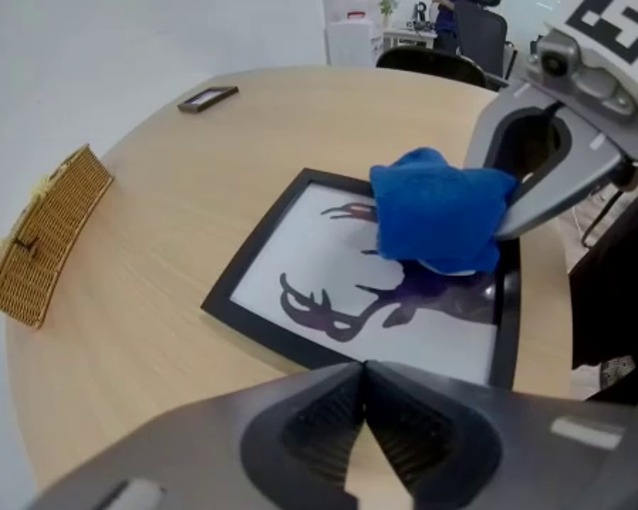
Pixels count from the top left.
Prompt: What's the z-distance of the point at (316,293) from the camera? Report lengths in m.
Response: roughly 0.140 meters

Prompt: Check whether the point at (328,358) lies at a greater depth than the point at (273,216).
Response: no

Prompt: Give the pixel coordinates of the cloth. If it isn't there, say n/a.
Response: (439,215)

